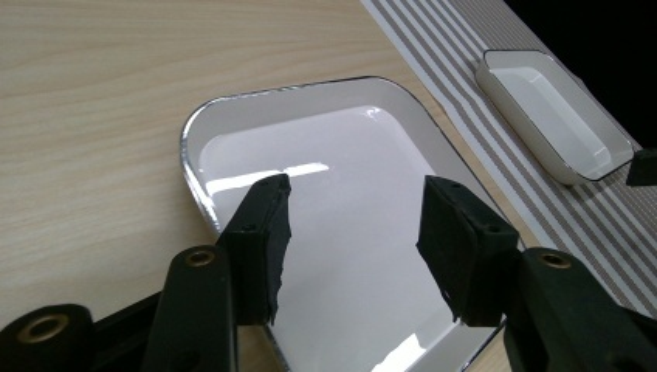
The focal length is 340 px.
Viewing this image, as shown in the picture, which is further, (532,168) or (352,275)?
(532,168)

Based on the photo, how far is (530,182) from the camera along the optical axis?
27.0cm

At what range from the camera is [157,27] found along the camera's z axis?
7.77 inches

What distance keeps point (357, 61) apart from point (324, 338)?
0.202m

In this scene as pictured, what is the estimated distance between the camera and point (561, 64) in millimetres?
453

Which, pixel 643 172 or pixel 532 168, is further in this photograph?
pixel 532 168

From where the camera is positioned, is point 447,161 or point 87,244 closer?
point 87,244

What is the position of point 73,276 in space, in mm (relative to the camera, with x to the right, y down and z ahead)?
(-93, 33, 121)

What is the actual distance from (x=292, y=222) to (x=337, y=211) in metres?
0.026

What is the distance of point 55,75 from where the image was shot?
157 mm

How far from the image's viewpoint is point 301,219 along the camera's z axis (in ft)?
0.542

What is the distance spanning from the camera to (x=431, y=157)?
0.216m

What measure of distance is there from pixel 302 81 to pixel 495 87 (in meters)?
0.184

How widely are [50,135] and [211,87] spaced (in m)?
0.079

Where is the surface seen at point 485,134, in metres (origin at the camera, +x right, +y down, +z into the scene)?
(0.131, -0.044, 0.280)

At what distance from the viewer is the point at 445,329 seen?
0.546 ft

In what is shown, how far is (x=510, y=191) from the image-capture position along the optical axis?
25.3cm
